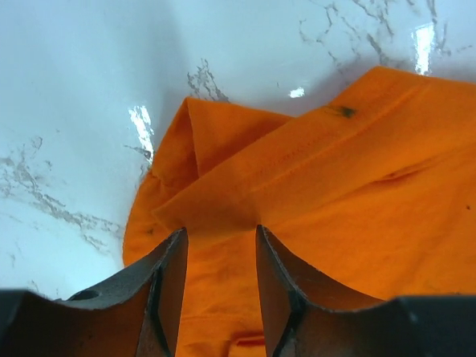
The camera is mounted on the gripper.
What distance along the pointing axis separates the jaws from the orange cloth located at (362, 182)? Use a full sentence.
To be level with the orange cloth, the gripper must still advance 0.7 inches.

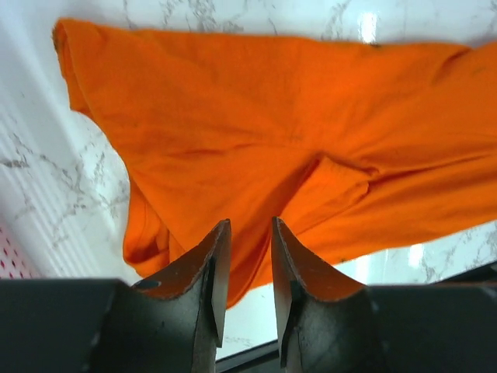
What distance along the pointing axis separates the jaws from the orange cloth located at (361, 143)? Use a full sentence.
To be level with the orange cloth, the gripper must still advance 4.5 inches.

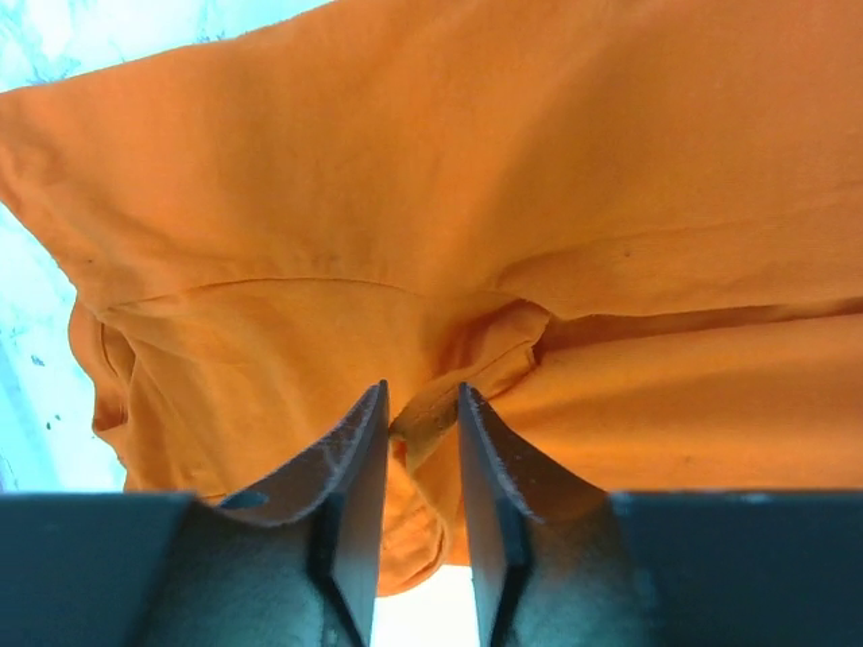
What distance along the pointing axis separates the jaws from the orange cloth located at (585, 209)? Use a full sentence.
To be level with the orange cloth, the gripper must still advance 1.8 inches.

